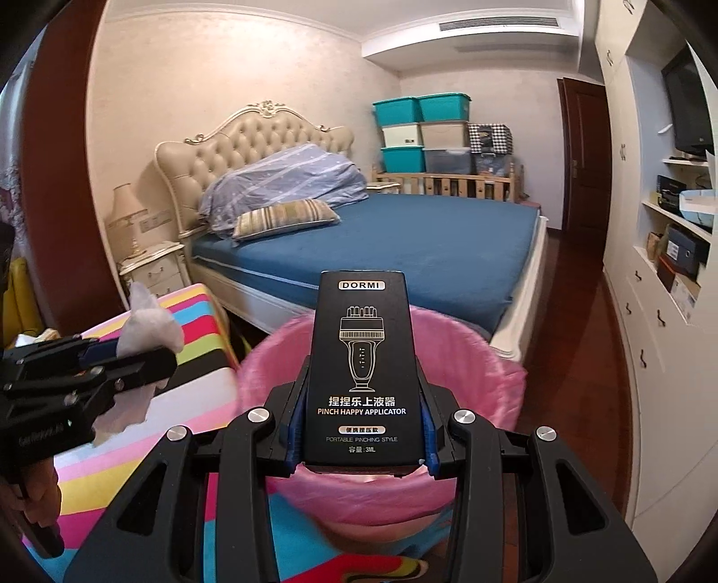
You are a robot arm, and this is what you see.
Question: Can you see the pink bag? Write 1 for yes and 0 for no.
Answer: 1

Question: how far is the black box @ <361, 359> from point <348, 91> in real life
Answer "none" if you can't see it.
Answer: 353.0 cm

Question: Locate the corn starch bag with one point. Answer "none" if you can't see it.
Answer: none

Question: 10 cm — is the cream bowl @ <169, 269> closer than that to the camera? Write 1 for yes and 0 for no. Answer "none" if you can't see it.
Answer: none

